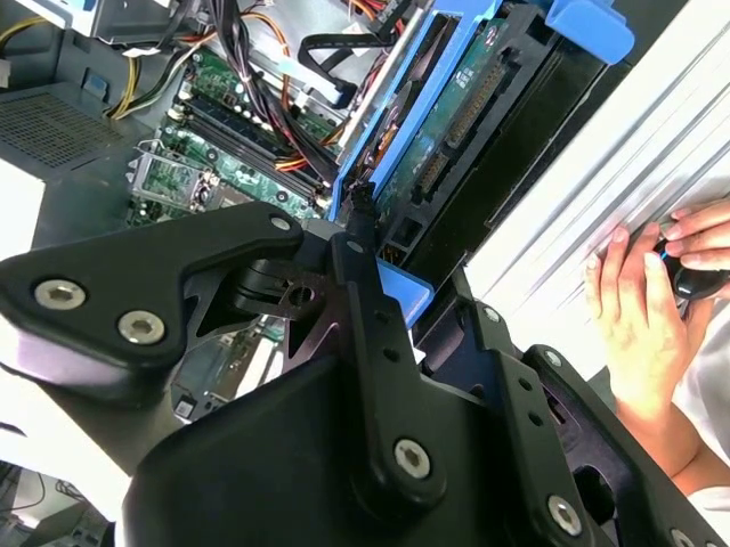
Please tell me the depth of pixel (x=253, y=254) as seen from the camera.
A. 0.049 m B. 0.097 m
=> B
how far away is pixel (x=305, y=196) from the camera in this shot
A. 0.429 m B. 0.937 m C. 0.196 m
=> A
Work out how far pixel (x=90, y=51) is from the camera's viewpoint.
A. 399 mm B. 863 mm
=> A
